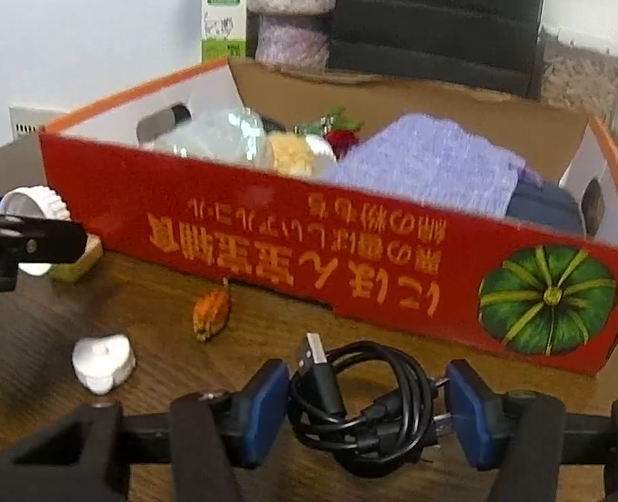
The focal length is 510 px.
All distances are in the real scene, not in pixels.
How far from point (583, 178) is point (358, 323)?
206 mm

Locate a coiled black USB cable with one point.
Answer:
[367,407]

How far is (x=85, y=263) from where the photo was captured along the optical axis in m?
0.271

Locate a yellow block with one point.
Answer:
[83, 259]

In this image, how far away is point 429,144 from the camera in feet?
0.991

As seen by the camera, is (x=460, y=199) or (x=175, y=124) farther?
(x=175, y=124)

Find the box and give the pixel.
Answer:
[367,249]

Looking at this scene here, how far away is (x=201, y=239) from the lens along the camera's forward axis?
9.89 inches

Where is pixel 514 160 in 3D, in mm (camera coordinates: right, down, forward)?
(129, -58, 300)

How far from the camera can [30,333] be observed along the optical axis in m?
0.228

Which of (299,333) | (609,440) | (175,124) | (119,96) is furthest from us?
(175,124)

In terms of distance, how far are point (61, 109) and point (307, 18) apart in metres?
0.746

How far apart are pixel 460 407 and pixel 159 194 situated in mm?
185

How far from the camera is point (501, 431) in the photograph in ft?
0.295

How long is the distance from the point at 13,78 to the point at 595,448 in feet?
4.699

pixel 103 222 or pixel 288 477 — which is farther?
pixel 103 222

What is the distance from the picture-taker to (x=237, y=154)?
24.3 cm

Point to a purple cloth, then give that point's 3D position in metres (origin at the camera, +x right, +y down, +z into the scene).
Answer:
[429,164], at (0.069, -0.050, 0.286)

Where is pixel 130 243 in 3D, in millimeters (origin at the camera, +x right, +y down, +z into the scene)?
(-101, -4, 277)

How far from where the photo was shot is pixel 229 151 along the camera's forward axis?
0.241 m

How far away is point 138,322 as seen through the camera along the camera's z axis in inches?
9.40
